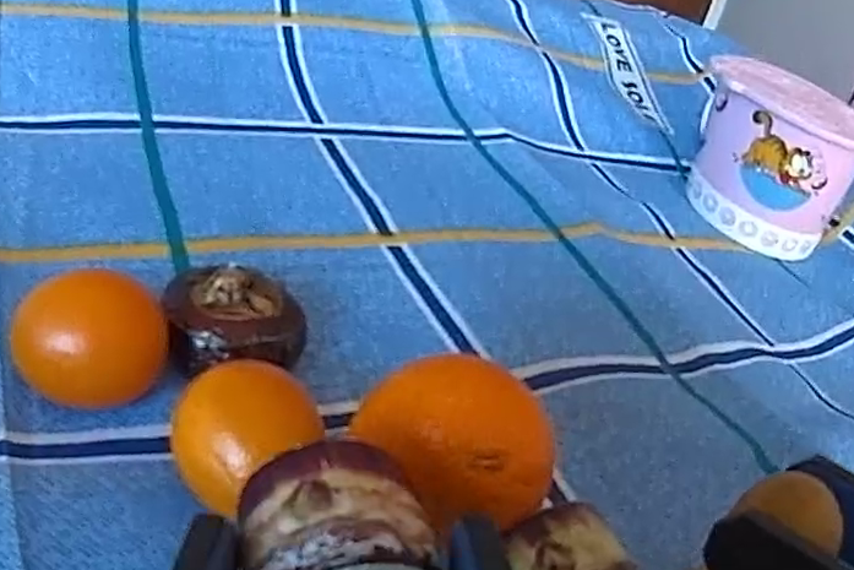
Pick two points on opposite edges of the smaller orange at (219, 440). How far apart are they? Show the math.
Actual size ≈ 3.3 cm
Endpoints: (180, 475), (293, 377)
Size in pixels = √((293 − 180)² + (475 − 377)²) = 150 px
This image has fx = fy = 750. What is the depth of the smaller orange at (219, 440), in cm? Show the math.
Depth = focal length × actual size / size in pixels = 750 × 3.3 / 150 = 16.5 cm
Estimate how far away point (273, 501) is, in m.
0.12
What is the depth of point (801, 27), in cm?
288.1
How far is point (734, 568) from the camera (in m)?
0.13
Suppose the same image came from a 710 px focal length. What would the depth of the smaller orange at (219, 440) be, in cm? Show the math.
Depth = focal length × actual size / size in pixels = 710 × 3.3 / 150 = 15.6 cm
